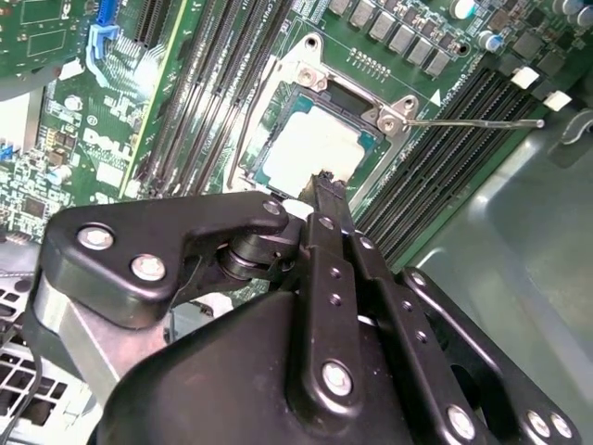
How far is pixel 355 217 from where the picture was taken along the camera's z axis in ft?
0.71

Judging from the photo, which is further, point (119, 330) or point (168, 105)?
point (168, 105)

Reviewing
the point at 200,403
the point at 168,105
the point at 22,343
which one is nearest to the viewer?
the point at 200,403

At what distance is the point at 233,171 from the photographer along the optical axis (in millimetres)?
203

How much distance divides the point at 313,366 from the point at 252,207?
57 millimetres

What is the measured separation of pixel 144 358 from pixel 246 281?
0.05 m

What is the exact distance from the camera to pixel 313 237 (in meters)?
0.11

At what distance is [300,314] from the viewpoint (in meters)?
0.08

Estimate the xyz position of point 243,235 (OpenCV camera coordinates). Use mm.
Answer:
(-15, 4, 105)

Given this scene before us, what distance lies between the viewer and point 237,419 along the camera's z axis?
5.5 cm

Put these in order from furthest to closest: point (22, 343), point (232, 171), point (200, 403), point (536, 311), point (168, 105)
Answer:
point (22, 343) → point (232, 171) → point (168, 105) → point (536, 311) → point (200, 403)

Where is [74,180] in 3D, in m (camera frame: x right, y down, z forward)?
(-0.128, -0.023, 0.211)

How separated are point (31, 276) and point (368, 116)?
27.3cm

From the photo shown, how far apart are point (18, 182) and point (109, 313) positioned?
0.20 meters

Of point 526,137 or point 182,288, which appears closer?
point 182,288

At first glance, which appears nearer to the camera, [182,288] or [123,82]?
[182,288]

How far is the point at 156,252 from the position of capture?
0.243 ft

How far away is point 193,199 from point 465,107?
0.15 metres

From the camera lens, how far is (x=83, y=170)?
0.21 metres

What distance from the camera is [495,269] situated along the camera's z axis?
17.5cm

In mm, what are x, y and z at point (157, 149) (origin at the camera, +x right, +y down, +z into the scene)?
(-73, -37, 193)

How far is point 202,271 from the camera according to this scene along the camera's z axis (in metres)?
0.10
